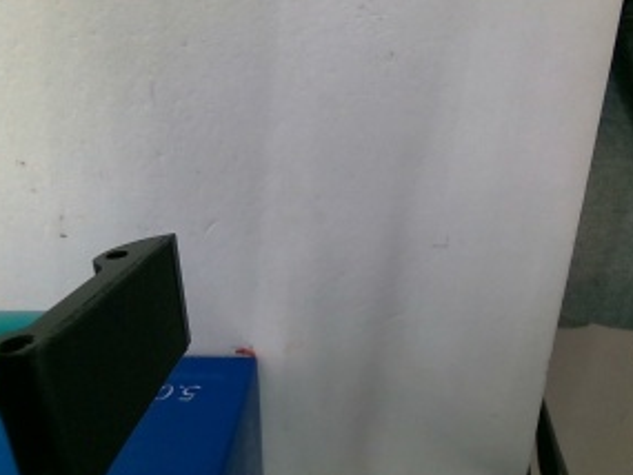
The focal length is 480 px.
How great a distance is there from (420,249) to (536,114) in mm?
74

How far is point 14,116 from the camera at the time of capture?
0.20 metres

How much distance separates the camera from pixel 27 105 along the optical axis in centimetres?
20.1

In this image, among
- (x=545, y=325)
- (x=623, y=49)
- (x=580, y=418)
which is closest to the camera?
(x=545, y=325)

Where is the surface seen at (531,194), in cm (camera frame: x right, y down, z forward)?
(9.4, -1.9, 20.0)

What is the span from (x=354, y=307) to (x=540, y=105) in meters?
0.12

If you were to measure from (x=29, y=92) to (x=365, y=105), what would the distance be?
0.425 ft

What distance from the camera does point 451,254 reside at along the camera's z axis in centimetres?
21.0

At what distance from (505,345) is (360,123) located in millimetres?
125

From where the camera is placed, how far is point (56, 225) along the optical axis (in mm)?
215

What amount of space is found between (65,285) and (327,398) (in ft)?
0.42

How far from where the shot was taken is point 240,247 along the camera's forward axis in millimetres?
214

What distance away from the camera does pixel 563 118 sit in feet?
0.62

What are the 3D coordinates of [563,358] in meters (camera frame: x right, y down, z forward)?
(0.538, 0.265, 0.992)

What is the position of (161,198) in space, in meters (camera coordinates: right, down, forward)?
(-0.064, -0.016, 0.209)

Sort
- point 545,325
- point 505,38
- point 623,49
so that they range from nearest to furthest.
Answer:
point 505,38 → point 545,325 → point 623,49

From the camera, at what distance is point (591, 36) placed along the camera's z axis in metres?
0.18

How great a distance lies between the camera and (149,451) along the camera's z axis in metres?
0.17

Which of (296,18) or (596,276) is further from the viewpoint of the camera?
(596,276)

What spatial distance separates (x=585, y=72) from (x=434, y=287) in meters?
0.11

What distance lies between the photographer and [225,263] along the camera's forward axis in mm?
216

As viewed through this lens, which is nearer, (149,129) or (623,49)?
(149,129)

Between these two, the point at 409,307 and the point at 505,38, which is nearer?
the point at 505,38
